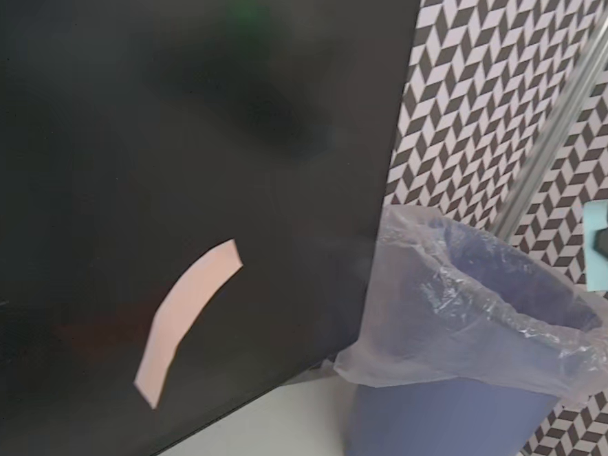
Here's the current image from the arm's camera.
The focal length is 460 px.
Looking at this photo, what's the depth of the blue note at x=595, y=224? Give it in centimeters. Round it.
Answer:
Around 33 cm
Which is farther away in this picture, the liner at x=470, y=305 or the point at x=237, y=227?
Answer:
The liner at x=470, y=305
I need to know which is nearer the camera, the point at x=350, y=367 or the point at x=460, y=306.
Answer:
The point at x=460, y=306
